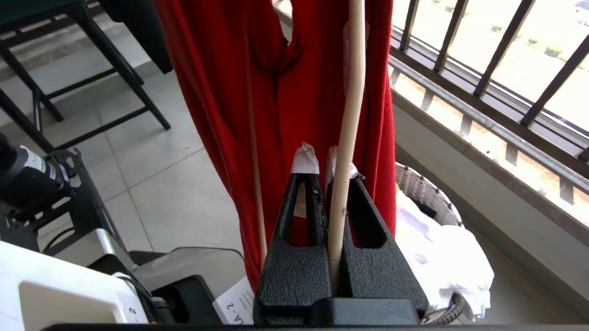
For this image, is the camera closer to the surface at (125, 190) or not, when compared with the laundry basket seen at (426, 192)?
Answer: no
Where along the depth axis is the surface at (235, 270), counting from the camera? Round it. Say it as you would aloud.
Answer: sixty-six centimetres
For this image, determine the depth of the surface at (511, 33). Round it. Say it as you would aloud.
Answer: sixty-four centimetres
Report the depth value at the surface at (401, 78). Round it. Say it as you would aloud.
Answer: ninety-two centimetres
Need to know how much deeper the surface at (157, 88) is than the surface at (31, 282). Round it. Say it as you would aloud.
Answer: one hundred twenty centimetres
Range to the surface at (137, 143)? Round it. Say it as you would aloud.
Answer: one hundred twenty-eight centimetres
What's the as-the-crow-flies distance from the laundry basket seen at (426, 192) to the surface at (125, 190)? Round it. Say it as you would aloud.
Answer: one hundred six centimetres
